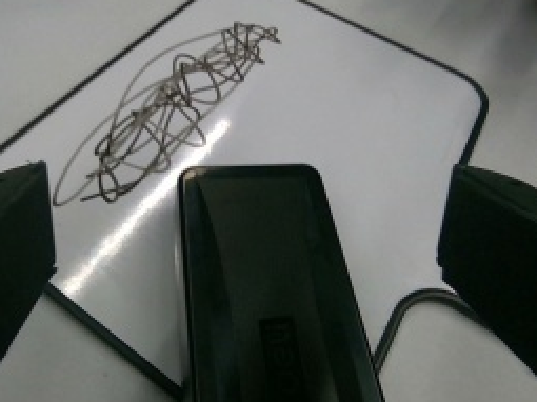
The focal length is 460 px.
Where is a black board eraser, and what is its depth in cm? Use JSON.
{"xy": [276, 342], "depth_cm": 12.0}
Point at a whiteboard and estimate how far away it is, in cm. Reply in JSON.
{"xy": [257, 83], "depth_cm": 22.0}
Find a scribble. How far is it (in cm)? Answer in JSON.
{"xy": [152, 127], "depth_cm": 19.9}
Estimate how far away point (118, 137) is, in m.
0.195
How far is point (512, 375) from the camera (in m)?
0.150
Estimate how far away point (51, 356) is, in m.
0.145
